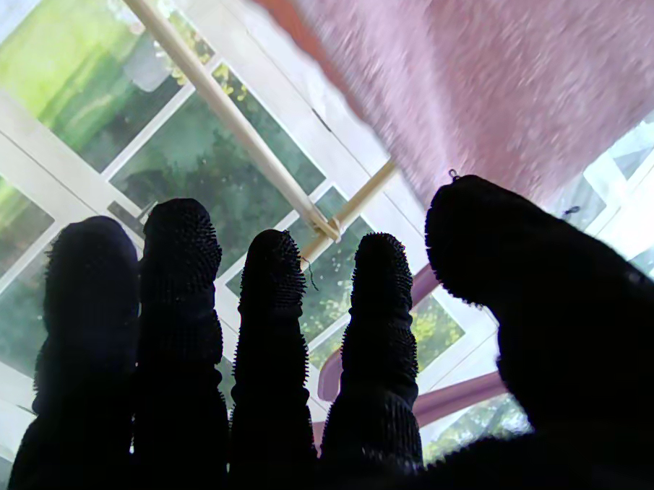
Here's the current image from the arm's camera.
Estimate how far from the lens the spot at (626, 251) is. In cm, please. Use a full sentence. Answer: From where the picture was taken, the spot at (626, 251) is about 75.2 cm away.
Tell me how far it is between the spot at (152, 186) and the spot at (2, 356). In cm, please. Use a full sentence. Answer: The 3D distance between the spot at (152, 186) and the spot at (2, 356) comes to 32.4 cm.
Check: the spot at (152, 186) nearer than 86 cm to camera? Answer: yep
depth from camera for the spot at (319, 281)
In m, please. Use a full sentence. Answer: The distance between the lens and the spot at (319, 281) is 0.610 m.
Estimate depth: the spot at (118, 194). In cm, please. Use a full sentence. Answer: The camera is separated from the spot at (118, 194) by 49.1 cm.
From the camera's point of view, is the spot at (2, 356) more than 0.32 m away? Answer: yep
